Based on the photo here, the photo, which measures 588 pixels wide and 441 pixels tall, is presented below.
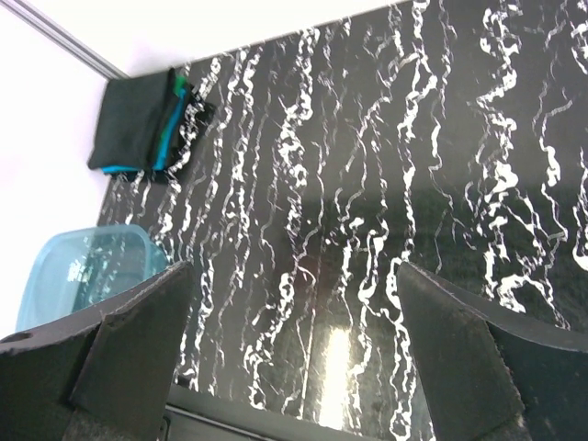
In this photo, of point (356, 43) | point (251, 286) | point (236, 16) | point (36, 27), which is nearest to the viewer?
point (251, 286)

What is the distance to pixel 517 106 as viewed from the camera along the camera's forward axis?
0.490m

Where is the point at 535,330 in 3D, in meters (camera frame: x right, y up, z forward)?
(0.053, -0.024, 0.080)

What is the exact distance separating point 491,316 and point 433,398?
40mm

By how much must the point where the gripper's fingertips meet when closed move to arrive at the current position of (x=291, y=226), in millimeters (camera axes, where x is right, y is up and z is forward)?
(-8, 16, 448)

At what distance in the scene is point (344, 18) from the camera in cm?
68.3

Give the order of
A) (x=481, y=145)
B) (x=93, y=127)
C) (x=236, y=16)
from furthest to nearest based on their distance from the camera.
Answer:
(x=93, y=127) → (x=236, y=16) → (x=481, y=145)

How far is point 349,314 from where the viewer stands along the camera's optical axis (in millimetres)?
511

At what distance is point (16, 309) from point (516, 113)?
984 mm

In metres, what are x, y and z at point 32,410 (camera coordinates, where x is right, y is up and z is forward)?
(-0.046, -0.032, 0.061)

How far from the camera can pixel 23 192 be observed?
75.7 centimetres

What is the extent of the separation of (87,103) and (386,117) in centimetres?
73.7

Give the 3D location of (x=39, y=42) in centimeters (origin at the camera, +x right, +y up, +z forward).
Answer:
(-56.7, 40.0, 78.2)

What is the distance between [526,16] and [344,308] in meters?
0.504

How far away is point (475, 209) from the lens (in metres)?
0.475

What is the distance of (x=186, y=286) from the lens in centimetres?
14.1

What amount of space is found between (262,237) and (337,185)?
15.6 centimetres

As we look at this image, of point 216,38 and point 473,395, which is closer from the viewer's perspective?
point 473,395

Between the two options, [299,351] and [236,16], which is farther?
[236,16]

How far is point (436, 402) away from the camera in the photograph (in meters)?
0.110

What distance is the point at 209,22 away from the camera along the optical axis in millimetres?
742

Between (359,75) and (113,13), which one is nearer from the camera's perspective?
(359,75)

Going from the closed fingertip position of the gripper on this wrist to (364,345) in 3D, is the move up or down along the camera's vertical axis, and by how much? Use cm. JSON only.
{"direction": "down", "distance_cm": 14.6}

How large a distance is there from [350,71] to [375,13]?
12.4 cm

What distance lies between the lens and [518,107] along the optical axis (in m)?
0.489

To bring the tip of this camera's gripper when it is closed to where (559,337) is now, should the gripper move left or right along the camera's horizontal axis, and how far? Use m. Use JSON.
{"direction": "right", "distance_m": 0.056}

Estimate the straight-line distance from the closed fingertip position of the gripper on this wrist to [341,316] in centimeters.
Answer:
38.9
